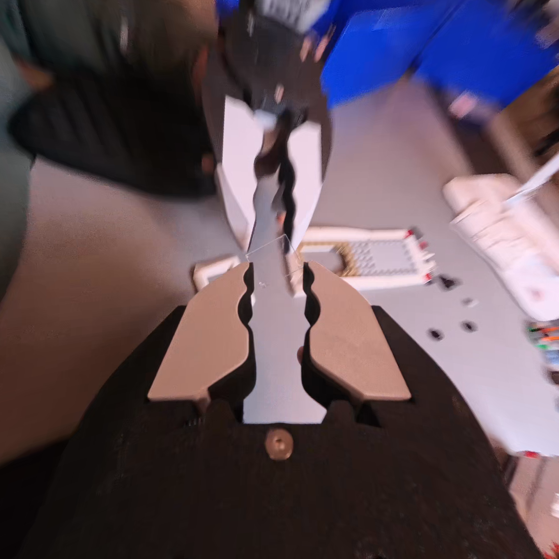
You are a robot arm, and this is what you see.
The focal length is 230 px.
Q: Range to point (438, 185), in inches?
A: About 14.0 inches.
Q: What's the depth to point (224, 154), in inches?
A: That's 5.8 inches.
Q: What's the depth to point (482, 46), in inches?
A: About 17.2 inches from the camera.
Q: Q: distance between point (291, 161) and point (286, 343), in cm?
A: Approximately 14.2 centimeters.
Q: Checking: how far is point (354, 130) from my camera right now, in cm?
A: Looks like 35.6 centimeters.
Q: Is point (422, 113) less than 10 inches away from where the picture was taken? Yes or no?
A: no
